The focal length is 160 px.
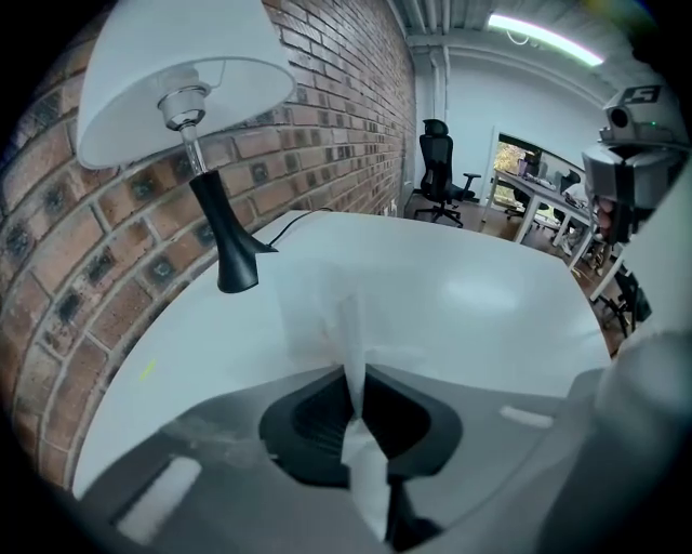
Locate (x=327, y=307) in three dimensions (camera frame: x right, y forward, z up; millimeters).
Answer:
(-22, 149, -23)

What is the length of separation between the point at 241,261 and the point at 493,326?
0.889 ft

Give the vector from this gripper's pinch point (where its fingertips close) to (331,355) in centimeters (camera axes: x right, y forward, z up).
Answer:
(-2.4, 1.4, -0.5)

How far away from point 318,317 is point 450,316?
0.385ft

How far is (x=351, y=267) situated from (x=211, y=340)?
0.561ft

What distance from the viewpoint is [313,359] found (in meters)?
0.123

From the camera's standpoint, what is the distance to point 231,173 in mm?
224

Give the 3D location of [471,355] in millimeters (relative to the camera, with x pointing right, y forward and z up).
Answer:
(93, 103, -56)

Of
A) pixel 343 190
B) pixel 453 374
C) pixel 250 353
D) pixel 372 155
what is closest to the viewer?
pixel 453 374

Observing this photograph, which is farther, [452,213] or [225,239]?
[452,213]

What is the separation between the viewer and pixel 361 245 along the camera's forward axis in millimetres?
222

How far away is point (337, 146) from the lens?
47.3cm

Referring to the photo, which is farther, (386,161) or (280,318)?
(386,161)

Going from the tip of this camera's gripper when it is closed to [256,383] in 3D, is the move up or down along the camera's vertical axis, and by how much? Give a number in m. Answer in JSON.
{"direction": "down", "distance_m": 0.024}

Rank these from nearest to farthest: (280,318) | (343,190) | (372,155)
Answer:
(280,318)
(343,190)
(372,155)

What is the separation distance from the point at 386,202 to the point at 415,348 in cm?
123.9

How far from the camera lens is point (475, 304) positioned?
134 millimetres

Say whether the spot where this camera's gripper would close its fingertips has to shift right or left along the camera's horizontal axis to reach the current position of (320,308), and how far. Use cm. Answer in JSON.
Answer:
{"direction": "left", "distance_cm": 3.6}

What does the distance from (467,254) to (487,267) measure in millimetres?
31

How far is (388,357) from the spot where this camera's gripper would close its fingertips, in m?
0.024

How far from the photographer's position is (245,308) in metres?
0.158

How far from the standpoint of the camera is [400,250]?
0.206 meters

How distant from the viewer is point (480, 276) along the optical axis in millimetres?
159

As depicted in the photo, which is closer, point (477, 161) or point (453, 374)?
point (453, 374)

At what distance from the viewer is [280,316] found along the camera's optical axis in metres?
0.147

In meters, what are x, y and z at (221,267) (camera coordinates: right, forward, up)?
(-0.164, 0.175, 0.019)

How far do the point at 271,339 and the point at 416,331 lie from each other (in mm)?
123
